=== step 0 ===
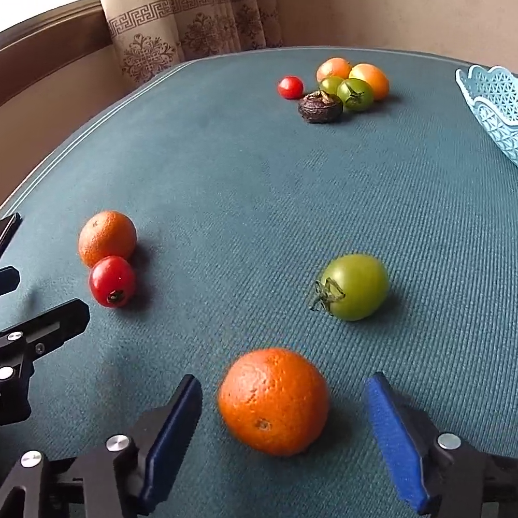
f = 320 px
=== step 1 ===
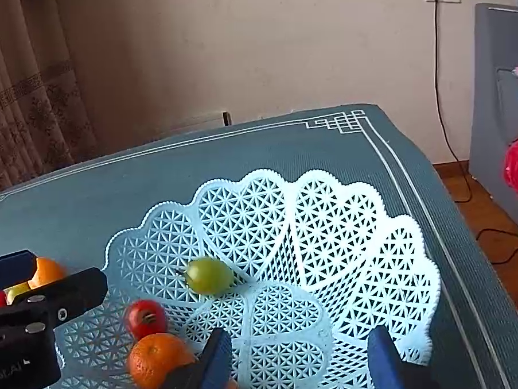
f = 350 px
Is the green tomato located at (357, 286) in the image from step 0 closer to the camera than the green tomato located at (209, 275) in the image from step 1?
yes
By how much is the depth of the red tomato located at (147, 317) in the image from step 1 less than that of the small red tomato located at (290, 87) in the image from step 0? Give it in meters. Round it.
0.08m
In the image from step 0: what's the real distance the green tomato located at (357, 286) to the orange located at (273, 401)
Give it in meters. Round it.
0.06m
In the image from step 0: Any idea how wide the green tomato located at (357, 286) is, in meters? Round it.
0.03m
